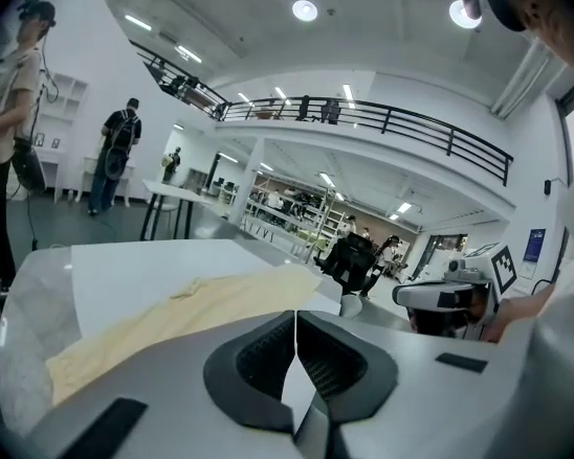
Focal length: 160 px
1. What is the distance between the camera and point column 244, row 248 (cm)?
Looking through the camera, point column 244, row 248 is about 86.5 cm away.
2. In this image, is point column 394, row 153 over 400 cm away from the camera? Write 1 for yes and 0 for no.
0
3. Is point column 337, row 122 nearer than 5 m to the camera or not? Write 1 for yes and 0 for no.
1
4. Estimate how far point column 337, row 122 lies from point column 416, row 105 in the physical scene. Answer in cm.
Taking depth into account, point column 416, row 105 and point column 337, row 122 are 178.0 cm apart.
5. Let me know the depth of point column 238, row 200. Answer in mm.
Point column 238, row 200 appears at a camera distance of 3930 mm.
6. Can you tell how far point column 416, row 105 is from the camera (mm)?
Measured from the camera, point column 416, row 105 is 2194 mm away.
